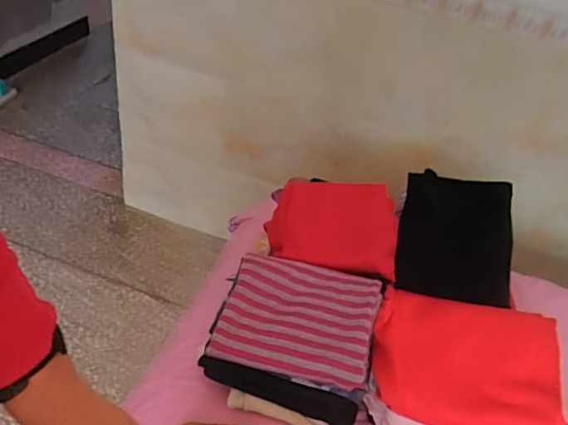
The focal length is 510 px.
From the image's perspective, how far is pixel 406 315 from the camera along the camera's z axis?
0.722m

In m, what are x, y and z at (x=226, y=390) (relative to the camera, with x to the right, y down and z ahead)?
(-0.082, 0.252, 0.717)

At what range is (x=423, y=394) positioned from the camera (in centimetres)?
66.3

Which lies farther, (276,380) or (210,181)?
(210,181)

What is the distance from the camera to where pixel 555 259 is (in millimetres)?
1282

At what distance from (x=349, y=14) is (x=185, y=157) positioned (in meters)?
0.651

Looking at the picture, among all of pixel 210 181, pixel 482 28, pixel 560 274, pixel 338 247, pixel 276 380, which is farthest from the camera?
pixel 210 181

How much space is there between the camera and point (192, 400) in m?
0.734

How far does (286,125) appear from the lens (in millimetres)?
1359

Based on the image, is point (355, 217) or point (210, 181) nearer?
point (355, 217)

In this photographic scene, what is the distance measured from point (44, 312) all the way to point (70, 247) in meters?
1.262

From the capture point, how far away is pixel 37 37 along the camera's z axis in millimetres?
2171

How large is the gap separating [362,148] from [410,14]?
1.149ft

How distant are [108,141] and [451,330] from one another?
1580mm

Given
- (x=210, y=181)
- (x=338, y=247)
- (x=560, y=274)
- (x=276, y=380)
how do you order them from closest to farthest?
(x=276, y=380), (x=338, y=247), (x=560, y=274), (x=210, y=181)

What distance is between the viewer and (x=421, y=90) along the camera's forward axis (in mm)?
1187

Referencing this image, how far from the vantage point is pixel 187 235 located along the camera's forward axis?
1628 millimetres

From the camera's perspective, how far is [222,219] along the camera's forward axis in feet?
5.141

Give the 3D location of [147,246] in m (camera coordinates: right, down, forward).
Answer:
(-0.429, 0.108, 1.591)

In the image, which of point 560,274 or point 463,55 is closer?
point 463,55

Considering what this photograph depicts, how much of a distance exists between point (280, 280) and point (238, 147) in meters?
0.760

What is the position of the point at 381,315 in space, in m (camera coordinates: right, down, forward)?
(0.139, 0.146, 0.720)

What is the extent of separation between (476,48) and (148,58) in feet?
2.593
